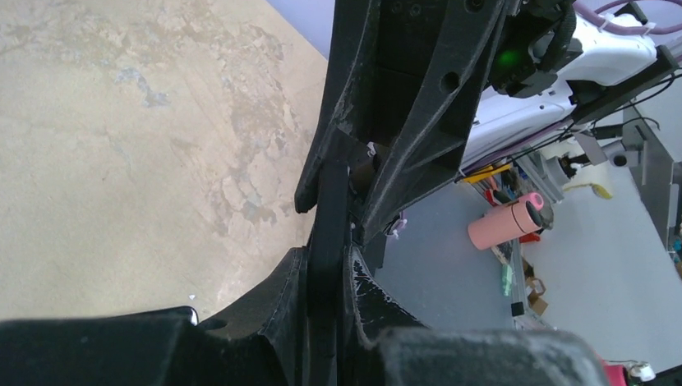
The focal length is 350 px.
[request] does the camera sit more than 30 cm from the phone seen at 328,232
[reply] No.
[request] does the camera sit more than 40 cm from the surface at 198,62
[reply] Yes.
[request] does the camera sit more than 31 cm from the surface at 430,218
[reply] Yes.
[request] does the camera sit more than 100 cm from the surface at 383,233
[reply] No.
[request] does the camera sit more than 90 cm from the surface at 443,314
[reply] No.
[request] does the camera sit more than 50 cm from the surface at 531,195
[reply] Yes.
